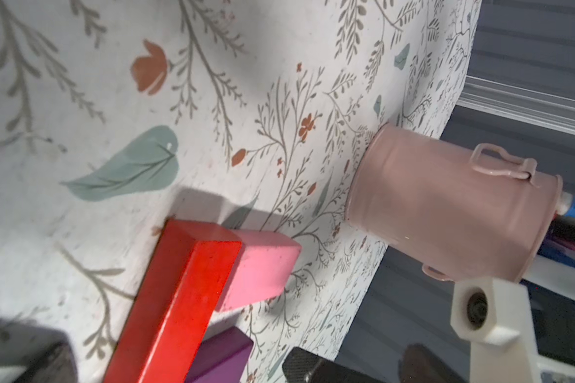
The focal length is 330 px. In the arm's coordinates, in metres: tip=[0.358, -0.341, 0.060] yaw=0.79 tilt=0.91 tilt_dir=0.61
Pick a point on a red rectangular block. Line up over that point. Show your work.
Red rectangular block: pixel (196, 250)
Spot straight below the gripper: (182, 311)
Gap right in the image ≈ 0.009 m
Gap up in the image ≈ 0.020 m
Image right, in the arm's axes = (cos(yaw), sin(yaw)) = (cos(0.79), sin(0.79)) = (0.704, 0.710)
Image up, in the arm's axes = (-sin(yaw), cos(yaw)) = (-0.710, 0.704)
Move = gap right × image right + gap up × image up = 0.009 × (0.704, 0.710) + 0.020 × (-0.710, 0.704) = (-0.008, 0.020) m
Goal = tip + move = (0.358, -0.341) + (-0.008, 0.020) = (0.350, -0.321) m
Length of the move = √((-0.008)² + 0.020²) = 0.022 m
Lined up already (within 0.02 m)? 0.022 ≥ 0.02, so no
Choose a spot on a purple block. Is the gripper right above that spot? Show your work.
Purple block: pixel (213, 379)
Spot straight below the gripper: (182, 311)
Gap right in the image ≈ 0.010 m
Gap up in the image ≈ -0.060 m
Image right, in the arm's axes = (cos(yaw), sin(yaw)) = (cos(0.79), sin(0.79)) = (0.704, 0.710)
Image up, in the arm's axes = (-sin(yaw), cos(yaw)) = (-0.710, 0.704)
Move = gap right × image right + gap up × image up = 0.010 × (0.704, 0.710) + (-0.060) × (-0.710, 0.704) = (0.050, -0.035) m
Goal = tip + move = (0.358, -0.341) + (0.050, -0.035) = (0.408, -0.376) m
Length of the move = √(0.050² + (-0.035)²) = 0.061 m
Lined up (within 0.02 m)? 0.061 ≥ 0.02, so no
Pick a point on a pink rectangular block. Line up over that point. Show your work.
Pink rectangular block: pixel (268, 256)
Spot straight below the gripper: (182, 311)
Gap right in the image ≈ 0.046 m
Gap up in the image ≈ -0.014 m, after correcting for the viewing angle (in raw pixels, the point is above the landing spot)
Image right, in the arm's axes = (cos(yaw), sin(yaw)) = (cos(0.79), sin(0.79)) = (0.704, 0.710)
Image up, in the arm's axes = (-sin(yaw), cos(yaw)) = (-0.710, 0.704)
Move = gap right × image right + gap up × image up = 0.046 × (0.704, 0.710) + (-0.014) × (-0.710, 0.704) = (0.042, 0.023) m
Goal = tip + move = (0.358, -0.341) + (0.042, 0.023) = (0.400, -0.318) m
Length of the move = √(0.042² + 0.023²) = 0.048 m
Lined up already (within 0.02 m)? 0.048 ≥ 0.02, so no
